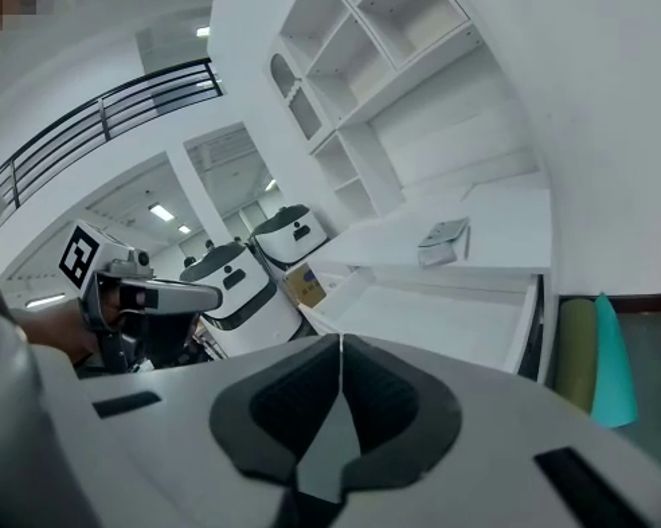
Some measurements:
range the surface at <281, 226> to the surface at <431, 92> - 135.0 centimeters
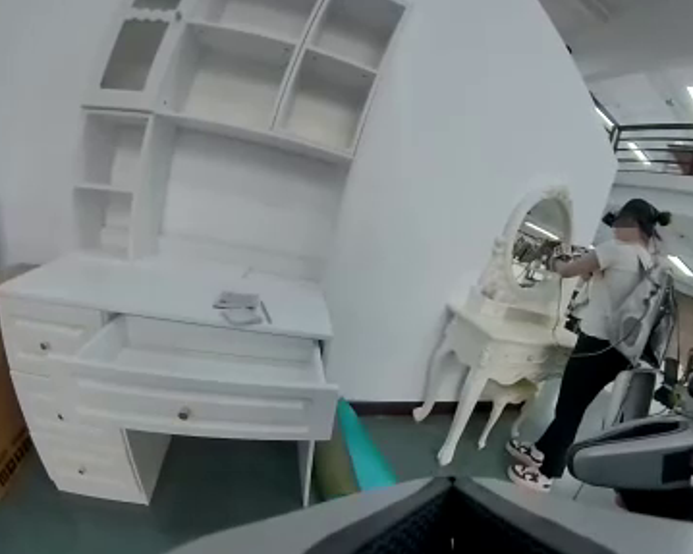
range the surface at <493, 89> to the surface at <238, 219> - 133.0 centimeters
